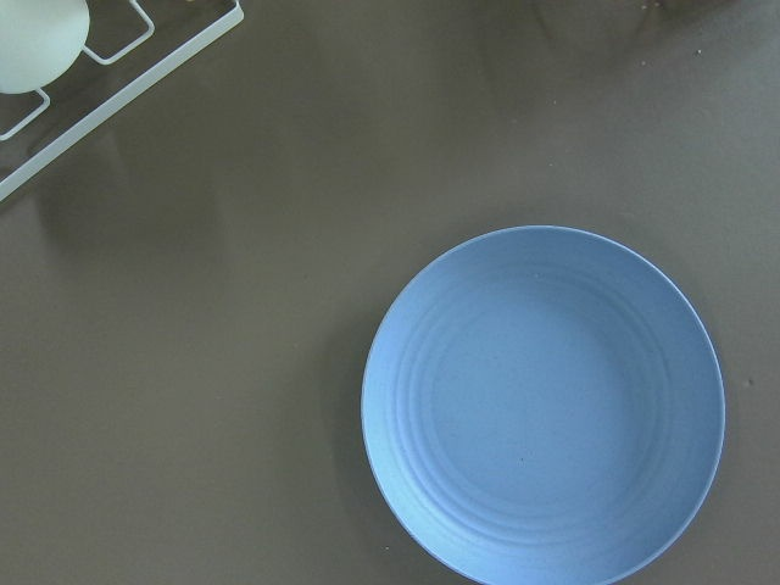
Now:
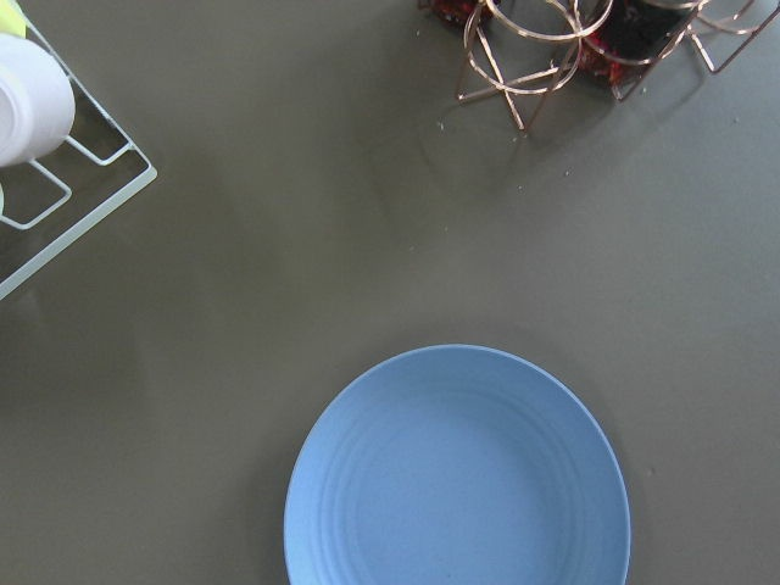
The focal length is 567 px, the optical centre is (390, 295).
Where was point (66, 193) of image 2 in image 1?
[149, 28]
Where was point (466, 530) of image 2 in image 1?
[544, 420]
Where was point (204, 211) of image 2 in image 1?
[292, 61]
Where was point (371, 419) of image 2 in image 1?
[456, 298]
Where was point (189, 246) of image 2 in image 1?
[275, 98]
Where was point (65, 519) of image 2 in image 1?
[140, 365]
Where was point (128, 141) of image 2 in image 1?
out of view
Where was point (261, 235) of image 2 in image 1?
[352, 93]
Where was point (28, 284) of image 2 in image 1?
[107, 125]
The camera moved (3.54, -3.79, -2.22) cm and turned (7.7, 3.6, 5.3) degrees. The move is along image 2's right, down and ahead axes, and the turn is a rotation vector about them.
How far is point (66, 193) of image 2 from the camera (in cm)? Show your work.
Match in image 1: (149, 28)
Lens distortion: small
Corrected for the turn = (149, 28) rotated by (-7.7, -3.6, -5.3) degrees = (99, 134)
Disparity in y = 134 - 193 = -59 px
Pixels from centre = 134 - 295 = -161 px
Depth = (focal length × move down - pixels from centre × move ahead) / disparity = (567 × (-3.79) - (-161) × (-2.22)) / (-59) = (-2148.93 - 357.42) / (-59) = -2506.35 / (-59) = 42.5 cm
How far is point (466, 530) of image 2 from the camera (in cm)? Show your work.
Match in image 1: (544, 420)
Lens distortion: small
Corrected for the turn = (544, 420) rotated by (-7.7, -3.6, -5.3) degrees = (526, 486)
Disparity in x = 526 - 466 = 60 px
Pixels from centre = 526 - 390 = 136 px
Depth = (focal length × move right - pixels from centre × move ahead) / disparity = (567 × 3.54 - 136 × (-2.22)) / 60 = (2007.18 - (-301.92)) / 60 = 2309.1 / 60 = 38.5 cm
